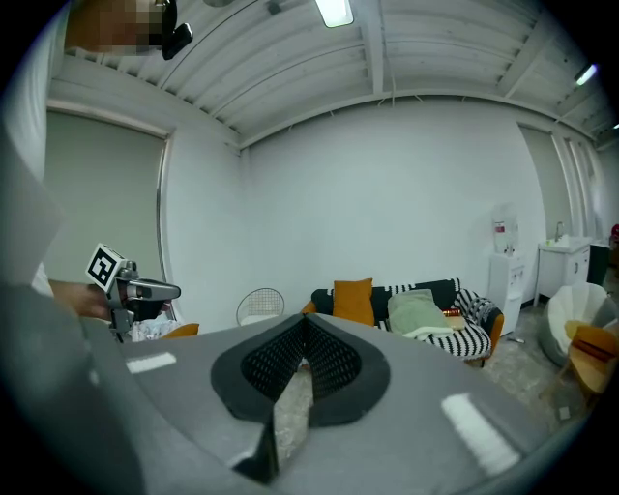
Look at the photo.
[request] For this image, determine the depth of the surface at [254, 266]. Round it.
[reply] 228 cm, roughly.
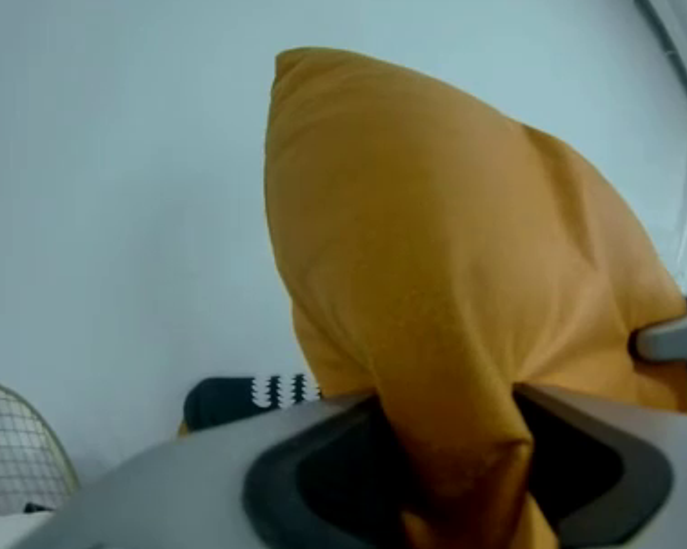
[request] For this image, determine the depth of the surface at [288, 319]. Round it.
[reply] 91 cm, roughly.
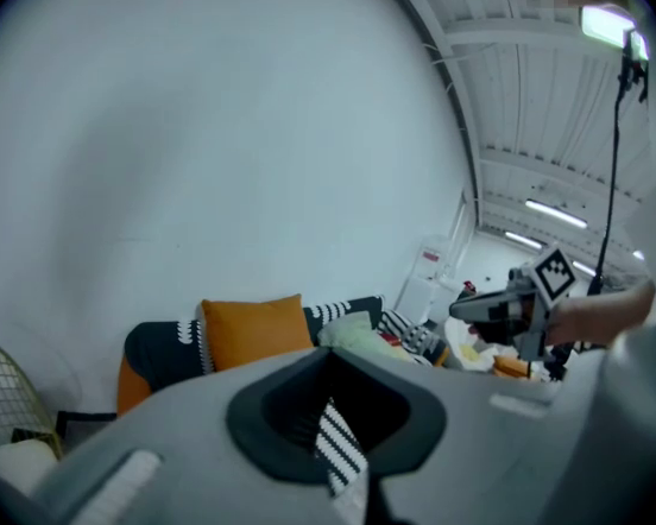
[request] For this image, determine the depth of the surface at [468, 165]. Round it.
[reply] 268 cm, roughly.
